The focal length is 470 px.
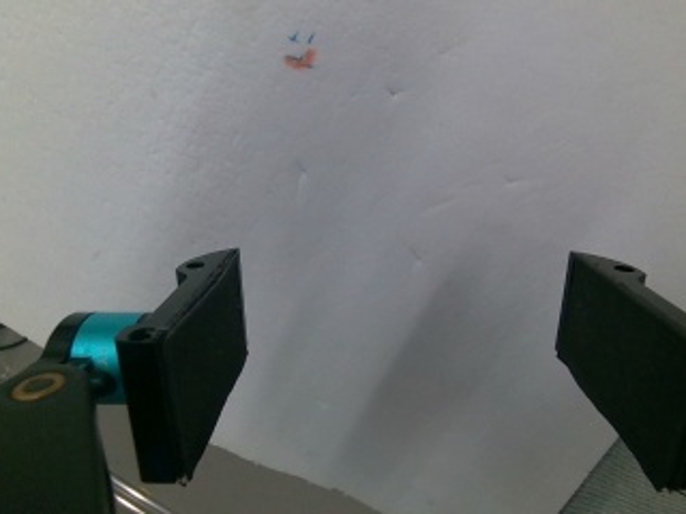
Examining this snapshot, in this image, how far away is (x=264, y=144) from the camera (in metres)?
0.129

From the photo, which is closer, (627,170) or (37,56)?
(627,170)

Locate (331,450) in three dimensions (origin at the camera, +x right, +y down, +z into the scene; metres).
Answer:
(-0.003, 0.059, 0.142)

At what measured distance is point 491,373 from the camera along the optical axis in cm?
13.0

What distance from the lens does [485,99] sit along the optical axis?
0.118 metres

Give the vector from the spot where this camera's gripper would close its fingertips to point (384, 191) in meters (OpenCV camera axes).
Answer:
(-0.001, -0.025, 0.013)

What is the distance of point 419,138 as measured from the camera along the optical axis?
122mm

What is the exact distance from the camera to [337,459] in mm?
142

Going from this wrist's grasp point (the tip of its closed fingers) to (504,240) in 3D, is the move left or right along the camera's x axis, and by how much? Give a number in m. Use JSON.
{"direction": "right", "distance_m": 0.030}

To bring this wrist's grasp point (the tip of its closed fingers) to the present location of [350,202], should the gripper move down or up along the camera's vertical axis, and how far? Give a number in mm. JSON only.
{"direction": "up", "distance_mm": 23}

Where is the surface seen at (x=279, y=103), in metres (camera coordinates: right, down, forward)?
(-0.017, -0.041, 0.126)

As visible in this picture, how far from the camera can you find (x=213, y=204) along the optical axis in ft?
0.440

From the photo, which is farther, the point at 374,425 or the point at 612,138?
the point at 374,425

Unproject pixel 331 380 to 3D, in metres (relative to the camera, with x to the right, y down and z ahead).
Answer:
(-0.003, 0.036, 0.138)

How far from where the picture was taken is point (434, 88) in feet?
0.392

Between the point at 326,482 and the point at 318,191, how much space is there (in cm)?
8.9

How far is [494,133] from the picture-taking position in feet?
0.390

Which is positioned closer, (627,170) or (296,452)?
(627,170)

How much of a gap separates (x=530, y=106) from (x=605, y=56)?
21mm

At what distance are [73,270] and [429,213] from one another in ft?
0.359

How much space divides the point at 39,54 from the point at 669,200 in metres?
0.176

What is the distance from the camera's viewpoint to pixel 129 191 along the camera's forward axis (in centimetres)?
13.8

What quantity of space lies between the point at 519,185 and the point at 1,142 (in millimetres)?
151

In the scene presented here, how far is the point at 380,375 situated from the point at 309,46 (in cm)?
9.3

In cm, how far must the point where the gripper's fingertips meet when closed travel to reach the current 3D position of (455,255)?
2.3
